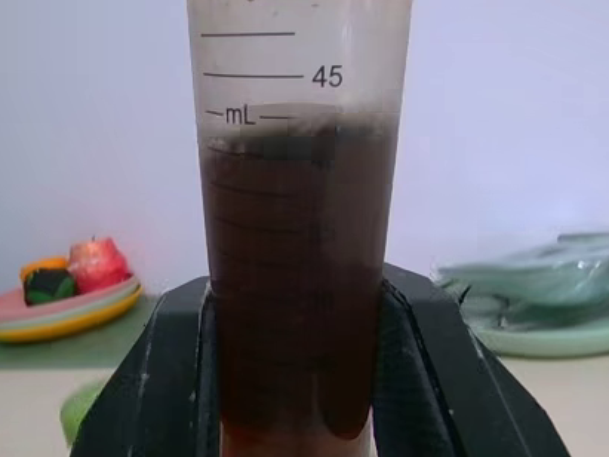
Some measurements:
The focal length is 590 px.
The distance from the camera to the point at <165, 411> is six centimetres.
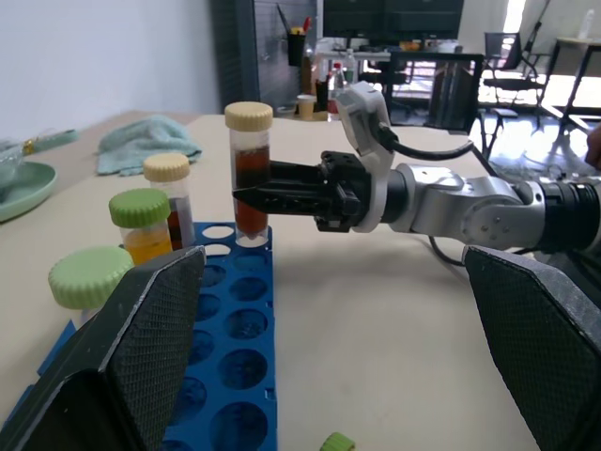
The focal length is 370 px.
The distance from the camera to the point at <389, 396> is twenty-four centimetres.
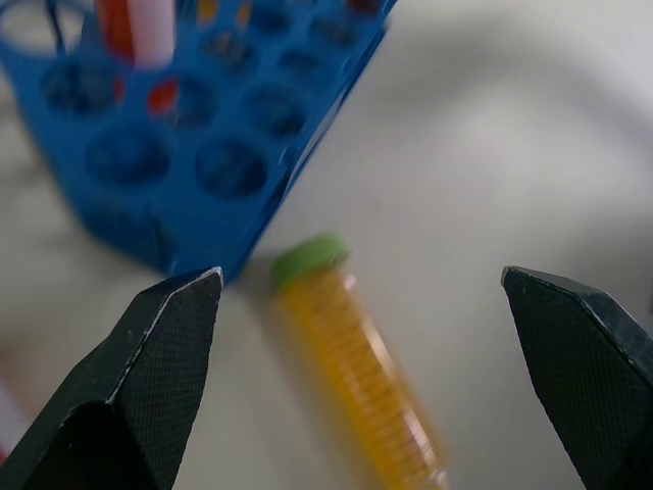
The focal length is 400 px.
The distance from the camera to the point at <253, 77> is nineteen centimetres.
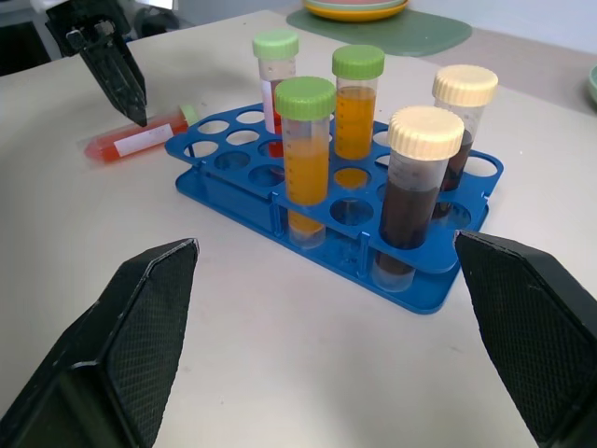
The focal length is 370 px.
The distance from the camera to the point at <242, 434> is eighteen centimetres.
